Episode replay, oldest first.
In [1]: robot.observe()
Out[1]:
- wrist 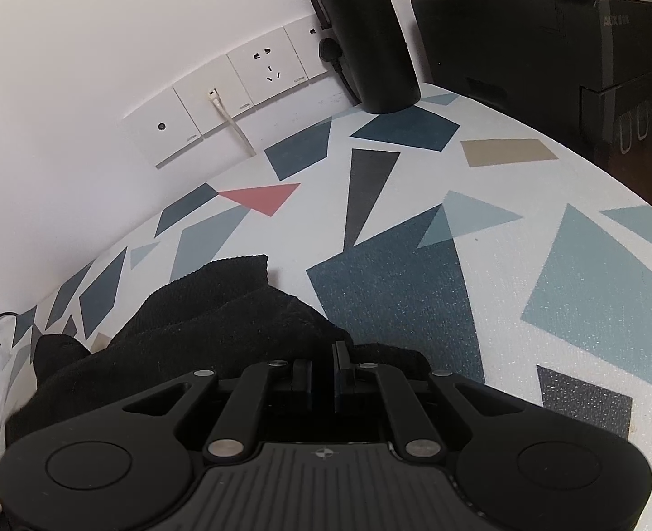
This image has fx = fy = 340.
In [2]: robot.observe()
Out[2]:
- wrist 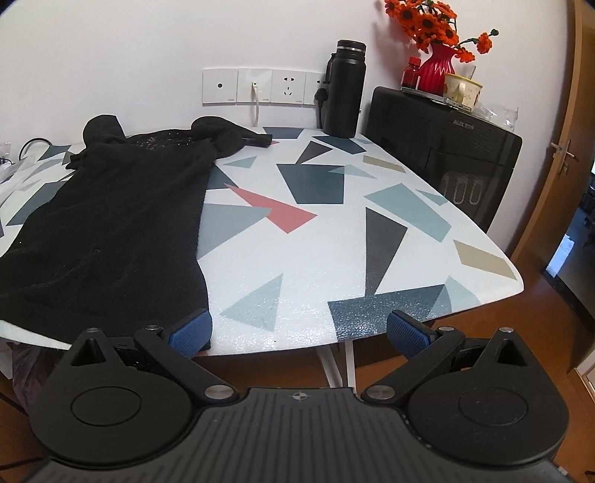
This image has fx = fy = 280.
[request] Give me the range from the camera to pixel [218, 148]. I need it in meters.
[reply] Approx. 0.420 m.
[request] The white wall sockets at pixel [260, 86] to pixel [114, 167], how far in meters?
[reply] Approx. 0.397 m.
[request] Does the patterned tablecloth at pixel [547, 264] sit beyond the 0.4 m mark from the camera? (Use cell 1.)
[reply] No.
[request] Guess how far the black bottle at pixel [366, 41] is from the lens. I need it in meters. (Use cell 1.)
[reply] Approx. 0.328 m.
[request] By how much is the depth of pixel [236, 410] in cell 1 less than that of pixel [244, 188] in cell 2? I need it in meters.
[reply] 0.277 m.
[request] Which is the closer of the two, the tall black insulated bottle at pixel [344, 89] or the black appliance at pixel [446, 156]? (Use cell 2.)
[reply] The black appliance.
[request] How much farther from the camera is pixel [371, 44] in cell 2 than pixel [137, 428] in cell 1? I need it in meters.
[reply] 0.500 m.
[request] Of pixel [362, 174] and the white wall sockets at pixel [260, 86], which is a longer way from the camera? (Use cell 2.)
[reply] The white wall sockets at pixel [260, 86].
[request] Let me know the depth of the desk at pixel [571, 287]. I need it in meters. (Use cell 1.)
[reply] Approx. 0.161 m.
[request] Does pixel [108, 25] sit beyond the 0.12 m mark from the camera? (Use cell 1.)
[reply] Yes.
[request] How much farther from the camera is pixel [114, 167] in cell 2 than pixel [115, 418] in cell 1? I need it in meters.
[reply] 0.288 m.
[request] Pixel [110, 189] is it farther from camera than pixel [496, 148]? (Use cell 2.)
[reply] No.
